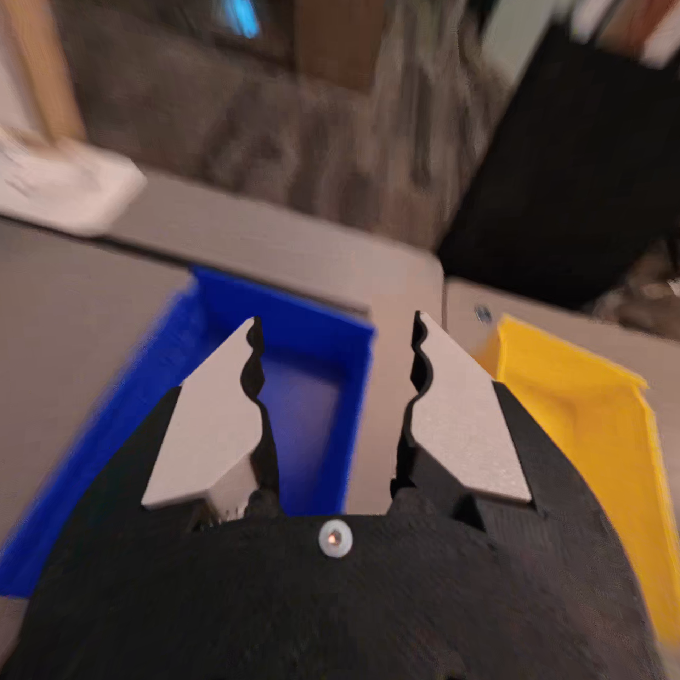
Seen from the camera, the surface at (386,121) lies at a depth of 85.6 inches.
A straight line from the surface at (467,44) to the surface at (619,499) would be 189.5 inches long.
From where the picture was taken, the surface at (619,499) is about 14.0 inches away.
Out of the surface at (575,218) and the surface at (269,19), the one further from the camera is the surface at (269,19).
